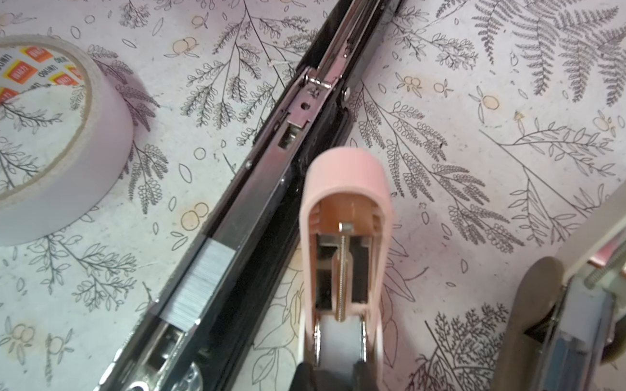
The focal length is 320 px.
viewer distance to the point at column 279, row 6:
20.0 cm.
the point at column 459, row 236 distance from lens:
13.9 cm.
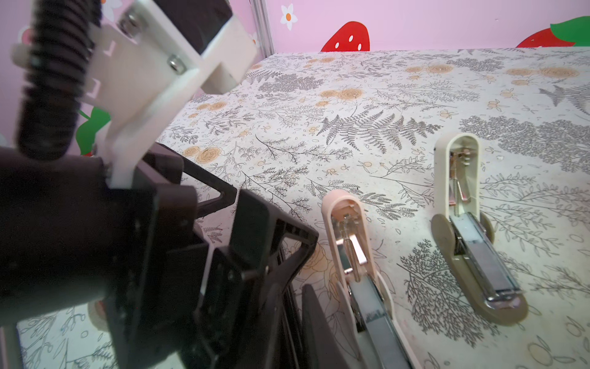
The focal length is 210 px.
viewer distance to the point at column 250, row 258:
7.6 cm.
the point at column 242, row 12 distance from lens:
64.4 cm.
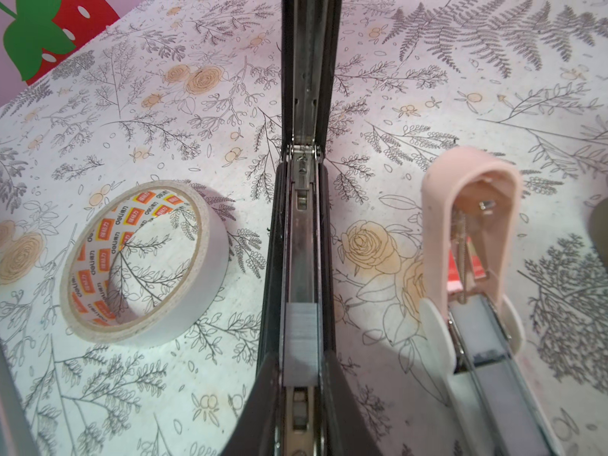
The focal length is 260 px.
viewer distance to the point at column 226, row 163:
19.1 cm.
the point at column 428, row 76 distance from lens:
18.7 cm.
